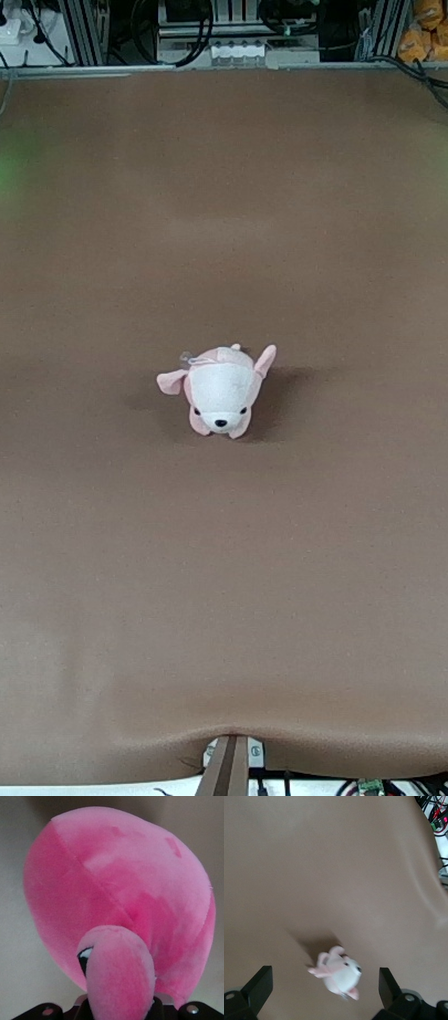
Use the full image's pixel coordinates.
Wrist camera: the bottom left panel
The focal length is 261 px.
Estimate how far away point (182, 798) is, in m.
0.33
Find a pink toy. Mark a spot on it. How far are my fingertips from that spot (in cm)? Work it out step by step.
Where the fingertips would meet: at (127, 980), depth ≈ 16.4 cm
Pink toy: at (123, 919), depth ≈ 14.2 cm
Forward = object depth − fingertip depth = 14.2 − 16.4 = -2.2 cm
Right of the fingertips ≈ -0.1 cm
Down from the fingertips ≈ -4.2 cm
Straight-line distance = √(forward² + right² + down²) = √((-2.2)² + (-0.1)² + (-4.2)²) = 4.7 cm
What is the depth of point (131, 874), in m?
0.15
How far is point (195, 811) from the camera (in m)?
0.35
